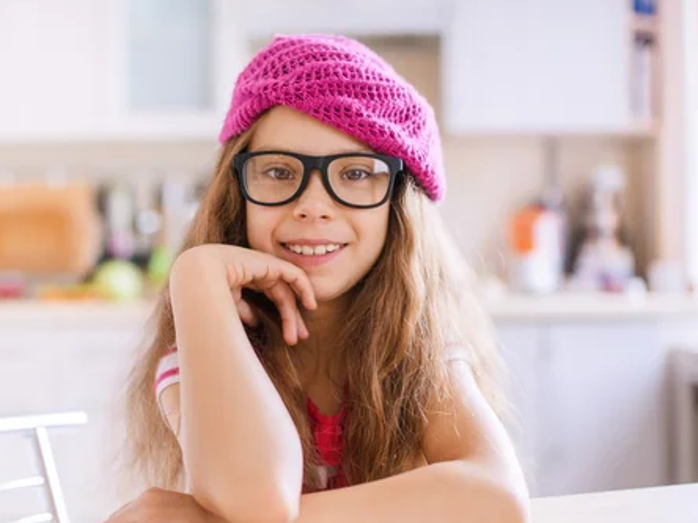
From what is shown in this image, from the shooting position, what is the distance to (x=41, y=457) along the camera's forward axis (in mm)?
984

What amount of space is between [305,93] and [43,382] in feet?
4.93

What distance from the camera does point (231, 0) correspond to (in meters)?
2.29

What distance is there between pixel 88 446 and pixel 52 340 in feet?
0.99

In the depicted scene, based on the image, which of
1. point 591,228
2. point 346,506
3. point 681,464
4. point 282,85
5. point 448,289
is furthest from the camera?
point 591,228

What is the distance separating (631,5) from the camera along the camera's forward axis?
2.40 meters

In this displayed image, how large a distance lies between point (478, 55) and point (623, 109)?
0.46m

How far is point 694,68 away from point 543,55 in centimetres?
42

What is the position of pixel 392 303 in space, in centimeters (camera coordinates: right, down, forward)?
(5, 5, 93)

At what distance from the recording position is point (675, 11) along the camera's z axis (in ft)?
7.53

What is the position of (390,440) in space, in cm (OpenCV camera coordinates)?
(5, 21, 89)

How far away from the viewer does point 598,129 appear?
234 centimetres

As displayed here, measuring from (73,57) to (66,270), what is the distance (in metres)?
0.68

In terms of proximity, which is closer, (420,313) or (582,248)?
(420,313)

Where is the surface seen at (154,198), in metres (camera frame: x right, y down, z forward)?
(-0.64, -0.21, 2.53)

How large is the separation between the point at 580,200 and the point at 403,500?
2134 millimetres

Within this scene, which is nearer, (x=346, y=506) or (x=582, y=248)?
(x=346, y=506)

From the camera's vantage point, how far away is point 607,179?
2.44 m

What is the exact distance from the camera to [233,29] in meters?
2.28

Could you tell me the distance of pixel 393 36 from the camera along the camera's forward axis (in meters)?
2.47

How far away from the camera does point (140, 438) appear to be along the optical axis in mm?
1034

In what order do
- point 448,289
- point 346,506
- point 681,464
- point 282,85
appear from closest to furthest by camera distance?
point 346,506, point 282,85, point 448,289, point 681,464

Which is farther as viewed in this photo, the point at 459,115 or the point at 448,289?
the point at 459,115
